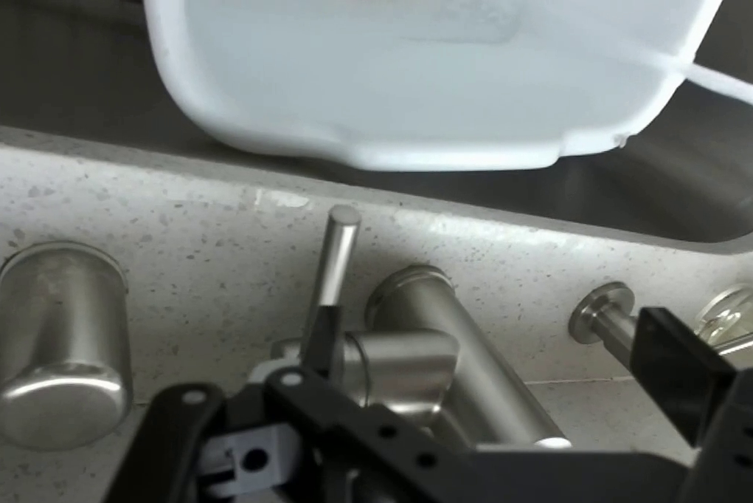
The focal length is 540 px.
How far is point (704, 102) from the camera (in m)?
0.514
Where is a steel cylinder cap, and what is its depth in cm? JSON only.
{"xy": [60, 348], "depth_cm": 17.6}
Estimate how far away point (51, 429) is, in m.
0.178
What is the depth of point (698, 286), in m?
0.416
